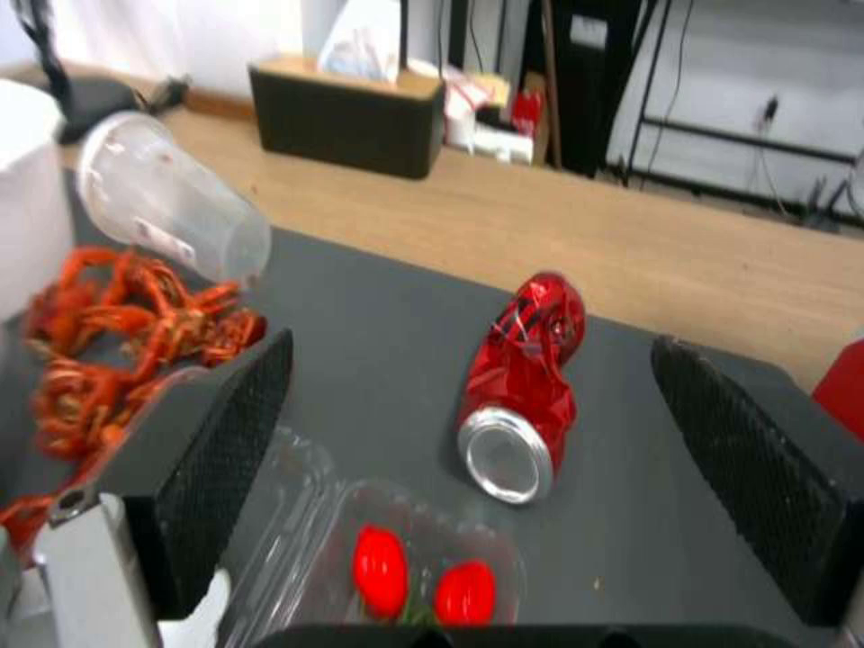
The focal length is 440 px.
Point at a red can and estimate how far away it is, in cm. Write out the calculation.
Pixel: (517, 410)
Edges: (471, 370), (573, 400)
Apparent size = √((573 - 471)² + (400 - 370)²) = 106 px
Physical size ≈ 7.0 cm
Distance from the camera = focal length · physical size / apparent size = 440 · 7.0 / 106 = 29.1 cm
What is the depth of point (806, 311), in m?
0.428
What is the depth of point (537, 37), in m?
2.376
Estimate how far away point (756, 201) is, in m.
2.360
